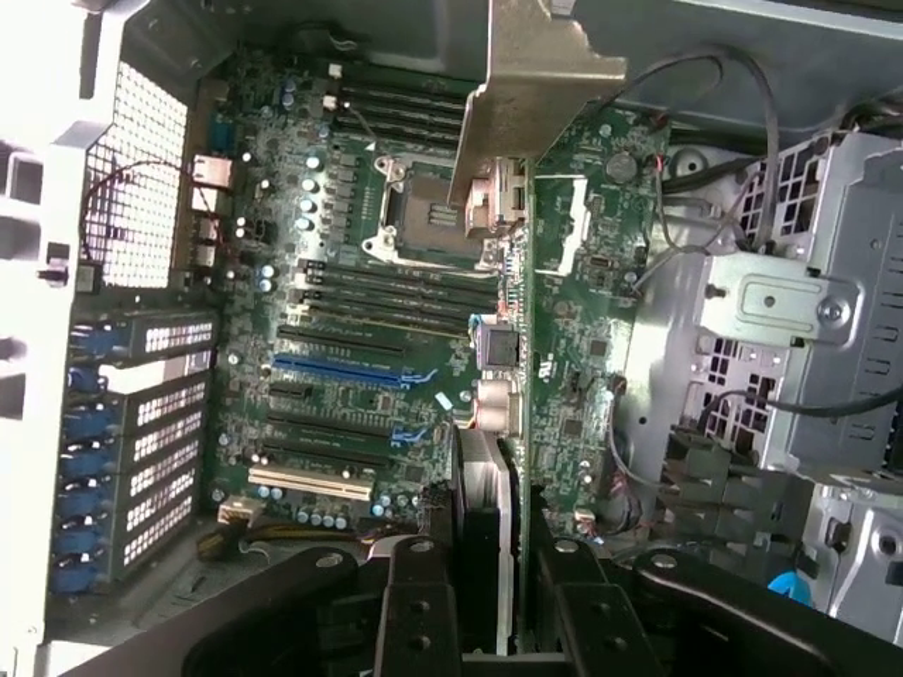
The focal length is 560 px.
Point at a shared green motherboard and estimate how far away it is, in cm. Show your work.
Position in the image: (356, 282)
Endpoints: (376, 519), (448, 79)
Size in the image = sqrt((448 - 376)^2 + (519 - 79)^2) = 446 px
True size: about 30.7 cm
Distance = focal length * true size / size in the image = 560 * 30.7 / 446 = 38.5 cm
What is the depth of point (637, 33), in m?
0.276
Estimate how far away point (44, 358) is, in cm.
23.9
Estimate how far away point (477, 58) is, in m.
0.342
